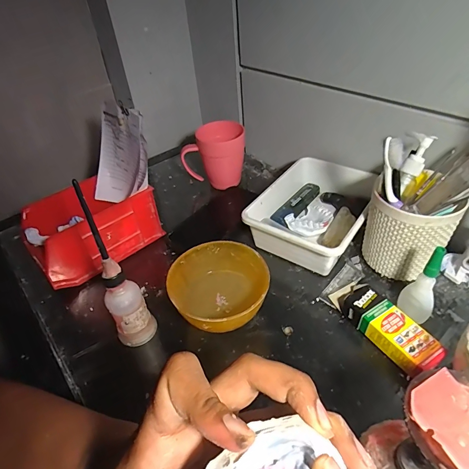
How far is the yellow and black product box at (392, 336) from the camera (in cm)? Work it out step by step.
Edge pixels: (349, 292), (433, 367)
Physical size ≈ 12.4 cm
Size in the image = √((433 - 349)² + (367 - 292)²) = 113 px
Focal length ≈ 340 px
Distance = focal length × physical size / size in the image = 340 × 12.4 / 113 = 37.3 cm
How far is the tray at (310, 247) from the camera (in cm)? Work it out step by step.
Edge pixels: (255, 199), (351, 241)
Physical size ≈ 15.4 cm
Size in the image = √((351 - 255)² + (241 - 199)²) = 105 px
Distance = focal length × physical size / size in the image = 340 × 15.4 / 105 = 49.9 cm
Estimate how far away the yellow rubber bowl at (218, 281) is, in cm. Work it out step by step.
Edge pixels: (165, 286), (269, 286)
Physical size ≈ 11.9 cm
Size in the image = 269 - 165 = 104 px
Distance = focal length × physical size / size in the image = 340 × 11.9 / 104 = 38.9 cm
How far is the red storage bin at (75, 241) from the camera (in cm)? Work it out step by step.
Edge pixels: (29, 252), (154, 194)
Physical size ≈ 19.9 cm
Size in the image = √((154 - 29)² + (252 - 194)²) = 138 px
Distance = focal length × physical size / size in the image = 340 × 19.9 / 138 = 49.0 cm
